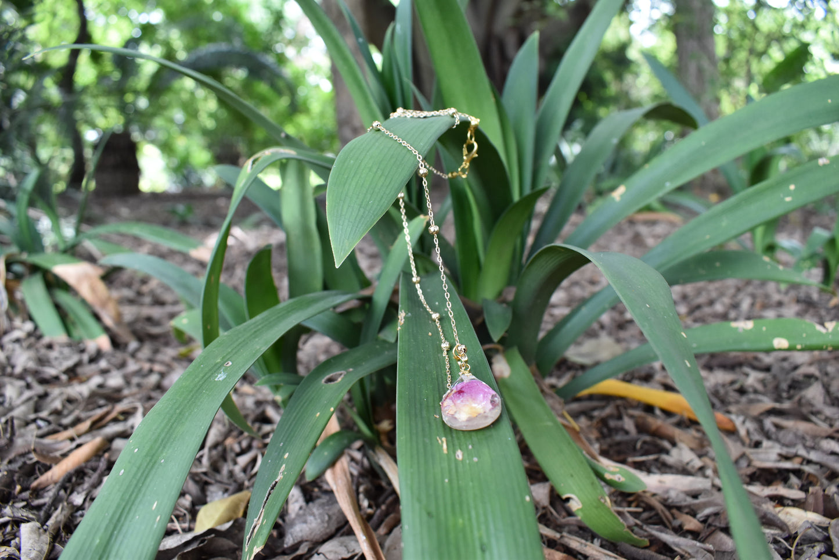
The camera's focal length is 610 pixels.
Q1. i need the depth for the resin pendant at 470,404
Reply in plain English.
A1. The camera sees the resin pendant at 470,404 at a depth of 10.7 inches.

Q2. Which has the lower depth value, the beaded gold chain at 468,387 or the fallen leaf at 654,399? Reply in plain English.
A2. Of the beaded gold chain at 468,387 and the fallen leaf at 654,399, the one in front from the camera's view is the beaded gold chain.

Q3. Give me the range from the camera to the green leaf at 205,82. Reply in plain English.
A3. From the viewpoint of this photo, the green leaf at 205,82 is 14.9 inches away.

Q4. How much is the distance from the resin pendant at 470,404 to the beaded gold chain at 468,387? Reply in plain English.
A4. From the resin pendant at 470,404 to the beaded gold chain at 468,387 it is 0.3 inches.

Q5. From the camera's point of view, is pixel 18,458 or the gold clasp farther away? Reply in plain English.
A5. From the camera's viewpoint, the farther of the gold clasp and pixel 18,458 is pixel 18,458.

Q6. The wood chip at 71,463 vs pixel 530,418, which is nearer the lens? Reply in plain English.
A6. For the wood chip at 71,463 versus pixel 530,418, closer to the camera is pixel 530,418.

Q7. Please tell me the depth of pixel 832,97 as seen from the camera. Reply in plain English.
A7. From the viewpoint of this photo, pixel 832,97 is 13.9 inches away.

